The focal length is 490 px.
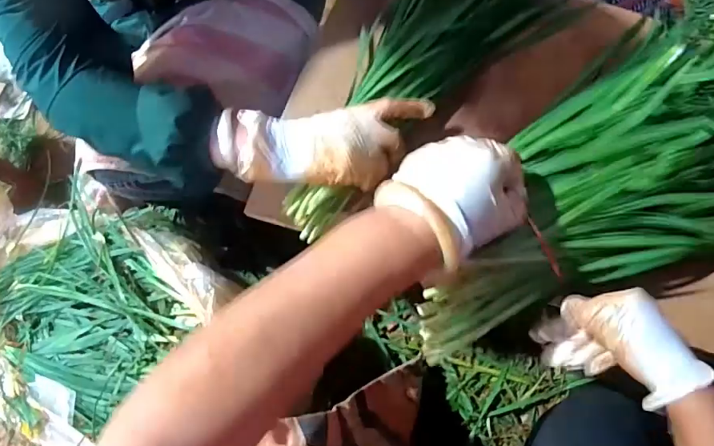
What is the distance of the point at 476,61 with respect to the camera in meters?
0.53

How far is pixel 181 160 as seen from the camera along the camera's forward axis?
415 mm

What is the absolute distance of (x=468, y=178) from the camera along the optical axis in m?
0.31

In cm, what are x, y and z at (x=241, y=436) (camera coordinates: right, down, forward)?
(-6.0, 10.9, 23.2)

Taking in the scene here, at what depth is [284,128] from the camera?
445 millimetres

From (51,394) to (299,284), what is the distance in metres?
0.59

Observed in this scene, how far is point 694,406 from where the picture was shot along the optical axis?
10.90 inches

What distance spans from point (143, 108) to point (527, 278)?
36.2 centimetres

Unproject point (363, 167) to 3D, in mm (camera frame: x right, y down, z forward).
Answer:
(6, -51, 454)

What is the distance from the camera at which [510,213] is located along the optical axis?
33.5cm

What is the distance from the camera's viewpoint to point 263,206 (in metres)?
0.51

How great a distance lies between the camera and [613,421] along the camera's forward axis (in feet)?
1.17

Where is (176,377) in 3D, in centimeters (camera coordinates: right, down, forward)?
(-9.1, 7.7, 22.8)

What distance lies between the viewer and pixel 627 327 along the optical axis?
12.70 inches

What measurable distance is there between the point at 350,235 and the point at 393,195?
1.70 inches
